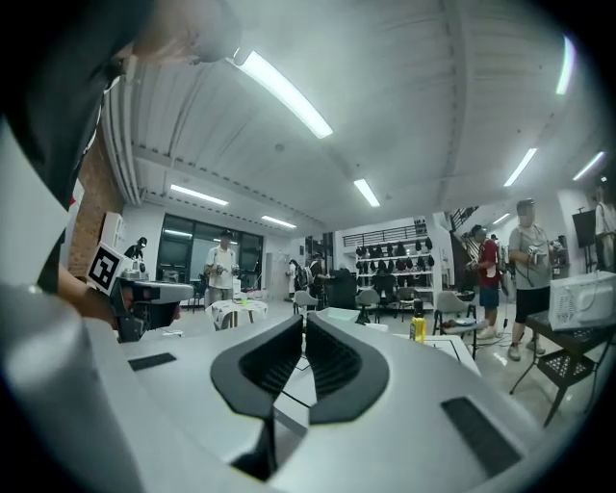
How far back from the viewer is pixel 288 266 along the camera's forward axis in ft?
17.972

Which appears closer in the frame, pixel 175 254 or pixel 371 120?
pixel 371 120

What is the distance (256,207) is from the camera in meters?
3.836

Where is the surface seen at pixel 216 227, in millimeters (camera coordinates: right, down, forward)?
(-3094, -566, 4463)

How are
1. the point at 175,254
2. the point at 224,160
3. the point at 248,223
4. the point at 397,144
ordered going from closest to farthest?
the point at 397,144, the point at 224,160, the point at 175,254, the point at 248,223

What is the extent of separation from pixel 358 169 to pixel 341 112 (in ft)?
3.990

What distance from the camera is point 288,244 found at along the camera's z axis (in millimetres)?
5582

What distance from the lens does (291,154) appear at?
214.2 centimetres

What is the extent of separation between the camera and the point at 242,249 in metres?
4.924

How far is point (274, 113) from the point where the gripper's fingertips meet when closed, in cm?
214.8

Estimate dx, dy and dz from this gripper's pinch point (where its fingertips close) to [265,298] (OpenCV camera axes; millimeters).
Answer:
(-1521, 1909, 4911)

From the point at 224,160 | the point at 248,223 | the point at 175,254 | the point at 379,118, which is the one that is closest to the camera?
the point at 379,118

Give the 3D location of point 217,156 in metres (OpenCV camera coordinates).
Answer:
(-1.523, -1.489, 2.010)

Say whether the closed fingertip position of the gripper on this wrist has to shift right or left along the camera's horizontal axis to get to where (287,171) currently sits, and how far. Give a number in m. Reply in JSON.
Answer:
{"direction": "left", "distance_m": 0.367}

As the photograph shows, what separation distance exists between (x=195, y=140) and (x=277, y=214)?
2805 millimetres

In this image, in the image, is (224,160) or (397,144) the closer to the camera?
(397,144)

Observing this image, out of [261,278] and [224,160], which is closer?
[224,160]

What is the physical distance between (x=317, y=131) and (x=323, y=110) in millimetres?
426

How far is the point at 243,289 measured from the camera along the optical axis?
4.777 meters

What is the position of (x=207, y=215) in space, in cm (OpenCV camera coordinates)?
(-316.1, -92.6, 404.6)

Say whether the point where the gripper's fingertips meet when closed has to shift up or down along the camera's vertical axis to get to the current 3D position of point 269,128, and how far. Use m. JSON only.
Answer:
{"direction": "up", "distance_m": 1.617}

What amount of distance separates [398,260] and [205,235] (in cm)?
575.1

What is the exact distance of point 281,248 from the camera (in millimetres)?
5416

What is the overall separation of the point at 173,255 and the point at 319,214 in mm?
4689

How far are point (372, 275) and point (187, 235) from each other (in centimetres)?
560.3

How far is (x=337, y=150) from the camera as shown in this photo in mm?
2035

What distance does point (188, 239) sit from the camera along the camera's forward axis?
12.508 feet
